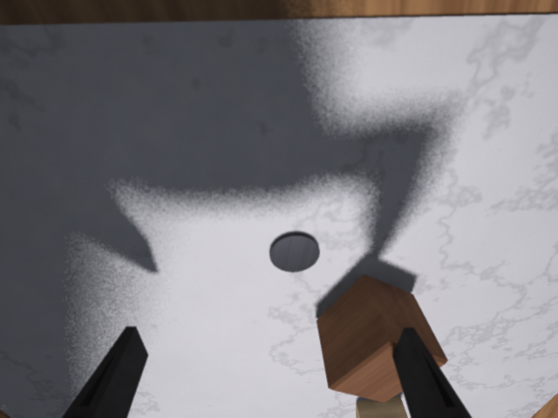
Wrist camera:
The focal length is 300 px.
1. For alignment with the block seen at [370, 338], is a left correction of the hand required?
nope
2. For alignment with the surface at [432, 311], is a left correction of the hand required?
nope
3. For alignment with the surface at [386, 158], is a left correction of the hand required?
nope
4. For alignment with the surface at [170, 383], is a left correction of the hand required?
yep
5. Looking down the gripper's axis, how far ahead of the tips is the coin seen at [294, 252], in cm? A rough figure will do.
3
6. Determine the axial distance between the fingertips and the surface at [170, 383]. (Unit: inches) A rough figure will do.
1
